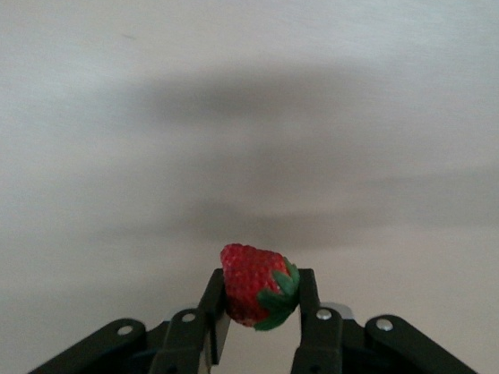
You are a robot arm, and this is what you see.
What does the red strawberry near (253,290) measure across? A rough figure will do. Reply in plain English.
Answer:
I'd say 3 centimeters.
